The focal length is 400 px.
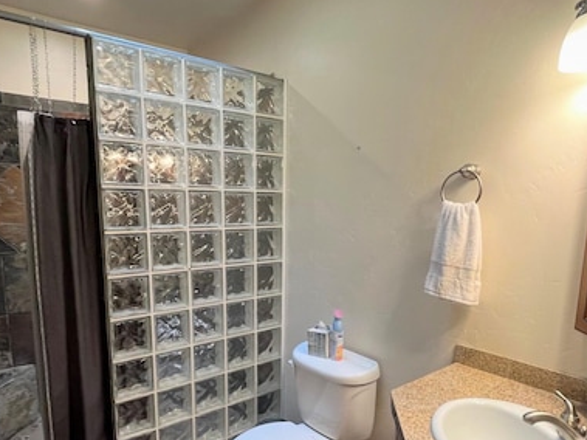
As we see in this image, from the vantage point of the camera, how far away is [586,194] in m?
1.23

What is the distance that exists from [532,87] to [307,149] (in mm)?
1018

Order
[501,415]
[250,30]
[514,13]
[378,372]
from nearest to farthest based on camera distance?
[501,415] < [514,13] < [378,372] < [250,30]

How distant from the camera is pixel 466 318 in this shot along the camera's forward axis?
1.47 m

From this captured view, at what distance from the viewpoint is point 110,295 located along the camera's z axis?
5.52ft

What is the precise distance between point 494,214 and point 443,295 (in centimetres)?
32

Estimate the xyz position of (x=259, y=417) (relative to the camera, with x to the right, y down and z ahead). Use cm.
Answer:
(-20, 117, 220)

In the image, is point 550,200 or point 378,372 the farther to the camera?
point 378,372

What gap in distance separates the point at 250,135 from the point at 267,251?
618 millimetres

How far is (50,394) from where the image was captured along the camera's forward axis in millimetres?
1599

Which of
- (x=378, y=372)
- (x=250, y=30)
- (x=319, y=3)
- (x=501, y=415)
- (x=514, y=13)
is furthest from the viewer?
(x=250, y=30)

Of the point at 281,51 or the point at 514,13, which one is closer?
the point at 514,13

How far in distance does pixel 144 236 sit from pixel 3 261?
145 cm

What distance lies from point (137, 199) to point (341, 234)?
37.3 inches

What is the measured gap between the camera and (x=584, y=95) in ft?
4.10

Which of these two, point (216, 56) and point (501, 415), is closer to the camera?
point (501, 415)

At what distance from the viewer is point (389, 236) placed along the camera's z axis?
174 centimetres

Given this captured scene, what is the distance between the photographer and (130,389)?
5.67ft

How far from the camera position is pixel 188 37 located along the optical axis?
294 cm

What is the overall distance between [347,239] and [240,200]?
60 cm

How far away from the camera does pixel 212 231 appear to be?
78.4 inches

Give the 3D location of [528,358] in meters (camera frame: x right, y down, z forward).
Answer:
(0.78, 0.47, 1.30)

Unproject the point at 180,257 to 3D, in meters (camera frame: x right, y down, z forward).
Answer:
(-0.54, 0.19, 1.88)
